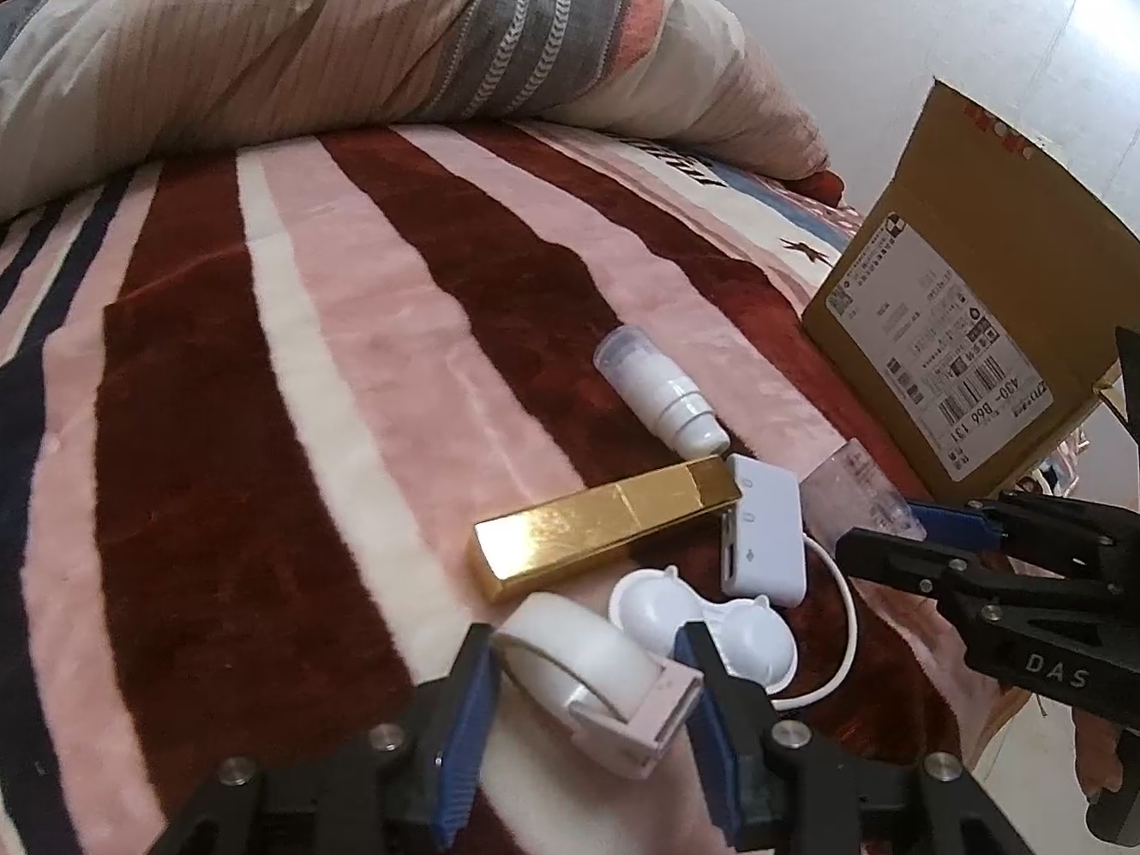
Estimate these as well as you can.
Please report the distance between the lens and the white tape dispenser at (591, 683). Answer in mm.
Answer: 95mm or so.
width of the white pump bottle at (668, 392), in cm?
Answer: I'd say 2.4cm.
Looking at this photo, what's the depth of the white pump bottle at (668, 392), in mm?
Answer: Its depth is about 185mm.
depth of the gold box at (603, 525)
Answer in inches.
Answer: The gold box at (603, 525) sits about 5.8in away.
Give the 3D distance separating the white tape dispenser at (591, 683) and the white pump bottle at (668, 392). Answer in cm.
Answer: Looks like 11.9cm.
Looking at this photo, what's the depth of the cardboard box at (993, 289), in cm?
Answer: I'd say 17.7cm.
